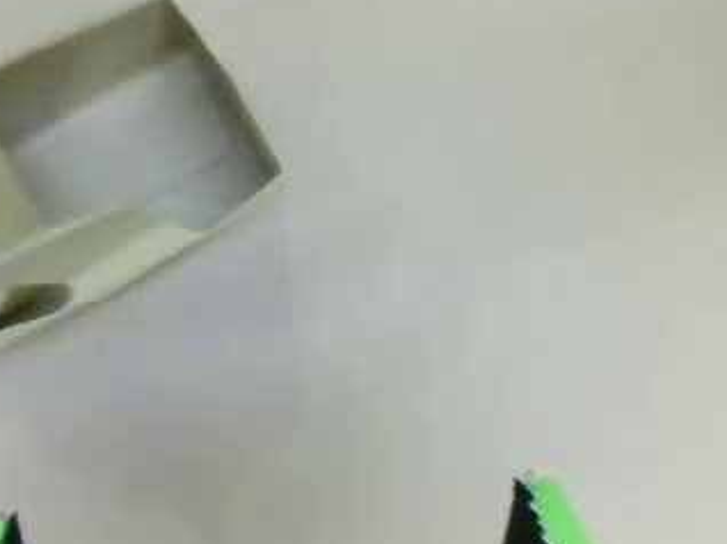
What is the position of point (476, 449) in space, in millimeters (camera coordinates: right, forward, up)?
(56, 393, -84)

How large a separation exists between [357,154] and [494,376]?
12.4cm

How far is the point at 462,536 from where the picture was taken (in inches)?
15.44

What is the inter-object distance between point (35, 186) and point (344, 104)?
6.02 inches

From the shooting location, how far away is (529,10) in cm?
39.9

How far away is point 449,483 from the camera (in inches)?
15.42

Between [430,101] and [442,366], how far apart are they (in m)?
0.126

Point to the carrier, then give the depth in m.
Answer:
[60,188], 0.375 m

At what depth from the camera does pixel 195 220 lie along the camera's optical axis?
38.1 cm

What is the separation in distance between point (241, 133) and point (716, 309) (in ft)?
0.840

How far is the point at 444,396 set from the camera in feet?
1.286

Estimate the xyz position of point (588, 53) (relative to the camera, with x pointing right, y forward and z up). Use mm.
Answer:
(116, 402, 109)

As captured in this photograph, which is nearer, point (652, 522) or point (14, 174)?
point (14, 174)

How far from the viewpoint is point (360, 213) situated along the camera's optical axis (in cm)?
38.9

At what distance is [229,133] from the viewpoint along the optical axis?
383 mm

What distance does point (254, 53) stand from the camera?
1.263ft
